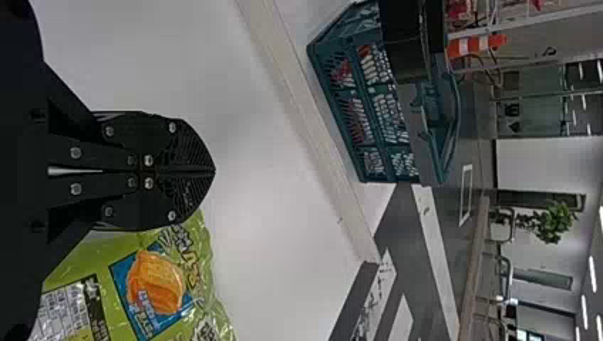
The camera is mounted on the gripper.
The 3D distance between pixel 306,256 and the bag at pixel 121,283 comes to 12.0 inches.
Of the bag at pixel 121,283 and pixel 396,121, the camera is farther from pixel 396,121.
Pixel 458,49 and pixel 152,80 differ in depth, and the closer of them is pixel 152,80.
